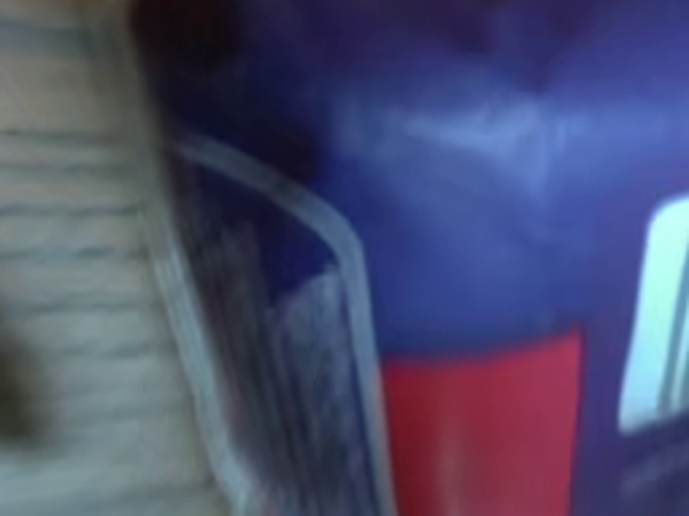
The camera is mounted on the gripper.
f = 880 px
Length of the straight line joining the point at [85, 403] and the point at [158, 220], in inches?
1.0
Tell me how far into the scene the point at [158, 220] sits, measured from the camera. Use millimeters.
100
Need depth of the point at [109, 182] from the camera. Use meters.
0.096
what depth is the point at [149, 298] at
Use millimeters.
105
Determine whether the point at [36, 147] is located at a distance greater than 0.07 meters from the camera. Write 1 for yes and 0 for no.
1
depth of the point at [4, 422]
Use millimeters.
107
